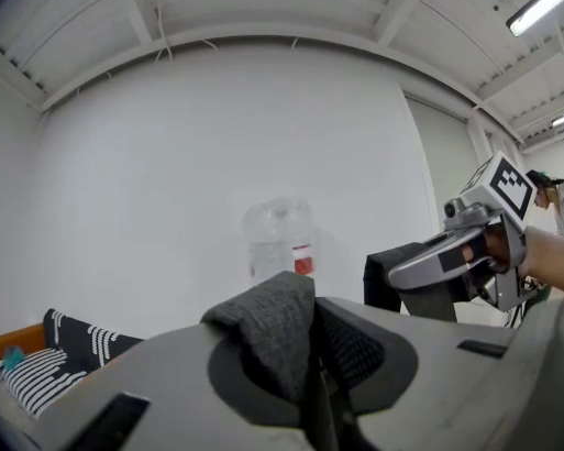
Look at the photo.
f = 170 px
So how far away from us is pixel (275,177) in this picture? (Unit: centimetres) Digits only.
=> 81.8
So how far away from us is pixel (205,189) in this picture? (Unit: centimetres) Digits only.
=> 79.5
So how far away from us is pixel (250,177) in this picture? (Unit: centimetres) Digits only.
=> 81.2
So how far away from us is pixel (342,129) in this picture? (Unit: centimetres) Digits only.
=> 86.5
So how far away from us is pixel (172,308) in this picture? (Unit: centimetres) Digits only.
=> 73.4
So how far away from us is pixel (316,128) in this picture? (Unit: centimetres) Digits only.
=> 85.4
